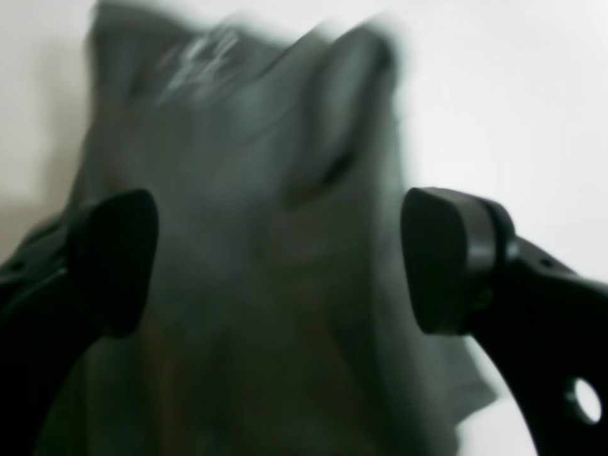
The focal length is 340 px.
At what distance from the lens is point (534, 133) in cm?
22.6

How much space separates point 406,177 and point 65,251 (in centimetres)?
15.5

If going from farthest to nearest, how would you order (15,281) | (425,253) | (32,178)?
(32,178)
(425,253)
(15,281)

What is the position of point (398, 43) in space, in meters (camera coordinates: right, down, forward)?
(0.069, -0.136, 0.257)

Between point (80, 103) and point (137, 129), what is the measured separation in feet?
0.189

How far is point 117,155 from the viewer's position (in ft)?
0.574

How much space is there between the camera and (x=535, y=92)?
243mm

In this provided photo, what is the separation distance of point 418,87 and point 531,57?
0.097 m

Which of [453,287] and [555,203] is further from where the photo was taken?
[555,203]

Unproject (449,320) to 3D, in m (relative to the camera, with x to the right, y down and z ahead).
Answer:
(0.032, 0.021, 0.078)

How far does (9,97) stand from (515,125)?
32.9 cm

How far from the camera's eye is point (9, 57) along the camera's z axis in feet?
0.751

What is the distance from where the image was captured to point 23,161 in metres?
0.194

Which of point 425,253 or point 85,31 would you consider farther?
point 85,31

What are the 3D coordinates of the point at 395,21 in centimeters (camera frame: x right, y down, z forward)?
(7.0, -15.9, 26.9)

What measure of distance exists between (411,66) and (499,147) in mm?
82

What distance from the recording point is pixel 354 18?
0.268m

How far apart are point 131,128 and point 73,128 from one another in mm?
47

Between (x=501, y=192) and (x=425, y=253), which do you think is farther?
(x=501, y=192)

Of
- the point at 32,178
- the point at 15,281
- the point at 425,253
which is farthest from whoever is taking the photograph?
the point at 32,178

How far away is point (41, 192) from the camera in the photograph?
0.613 ft

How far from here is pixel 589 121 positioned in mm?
233

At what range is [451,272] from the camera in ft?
0.243
